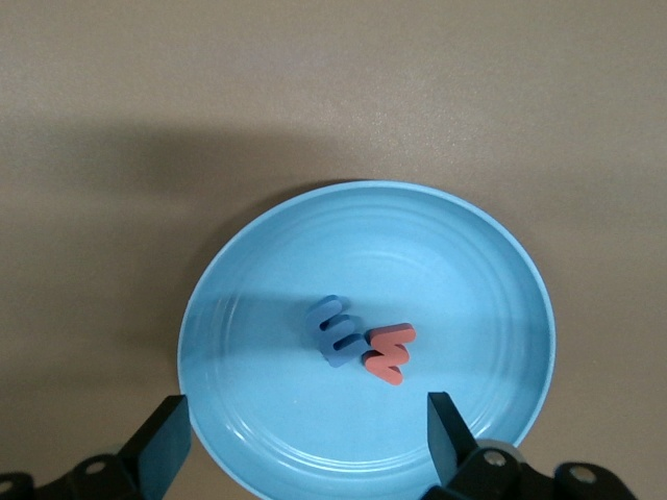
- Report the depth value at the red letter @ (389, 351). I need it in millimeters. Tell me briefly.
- The distance between the lens and the red letter @ (389, 351) is 221 millimeters.
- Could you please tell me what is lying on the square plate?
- The plate is actually round, and two letter-shaped pieces are lying on it.
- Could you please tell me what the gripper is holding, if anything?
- The gripper isn't holding anything; its jaws are open and apart.
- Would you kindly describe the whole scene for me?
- A round plate sits on a plain brownish surface, with two letter-shaped pieces near its middle, one blue and one red. Two dark gripper fingers reach in from the bottom of the view. A soft shadow falls across the surface to the left.
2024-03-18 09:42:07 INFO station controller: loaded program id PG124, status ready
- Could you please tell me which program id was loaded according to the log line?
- The log line says that program id PG124 was loaded.
